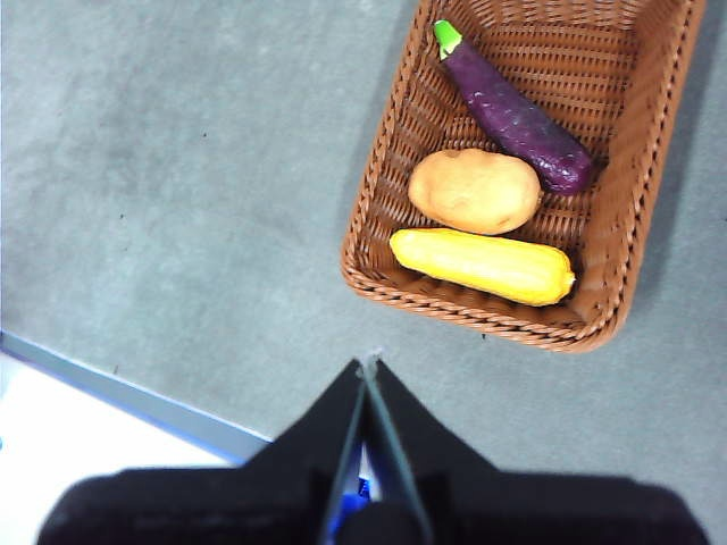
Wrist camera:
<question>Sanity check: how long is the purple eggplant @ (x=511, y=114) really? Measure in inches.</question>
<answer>6.0</answer>
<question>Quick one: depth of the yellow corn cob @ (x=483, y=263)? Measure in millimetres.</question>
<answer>352</answer>
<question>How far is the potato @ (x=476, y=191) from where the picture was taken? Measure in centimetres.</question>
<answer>34.4</answer>
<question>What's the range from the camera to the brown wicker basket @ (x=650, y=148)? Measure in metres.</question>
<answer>0.323</answer>
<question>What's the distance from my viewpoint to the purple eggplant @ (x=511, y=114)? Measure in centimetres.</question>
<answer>36.7</answer>
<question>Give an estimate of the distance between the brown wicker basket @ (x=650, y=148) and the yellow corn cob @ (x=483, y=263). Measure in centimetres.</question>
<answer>12.5</answer>
